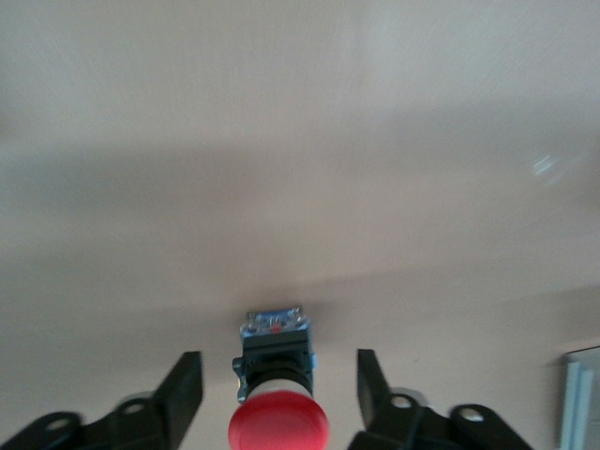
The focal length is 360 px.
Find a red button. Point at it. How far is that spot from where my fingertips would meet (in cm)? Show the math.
Where the fingertips would meet: at (280, 366), depth ≈ 16.4 cm
Red button: at (278, 426), depth ≈ 14.1 cm
Ahead = object depth − fingertip depth = 14.1 − 16.4 = -2.3 cm
Right of the fingertips ≈ 0.1 cm
Down from the fingertips ≈ 1.5 cm
Distance = √(ahead² + right² + down²) = √((-2.3)² + 0.1² + 1.5²) = 2.7 cm
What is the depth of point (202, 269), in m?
0.190
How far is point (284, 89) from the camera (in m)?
0.166
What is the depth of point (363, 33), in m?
0.163
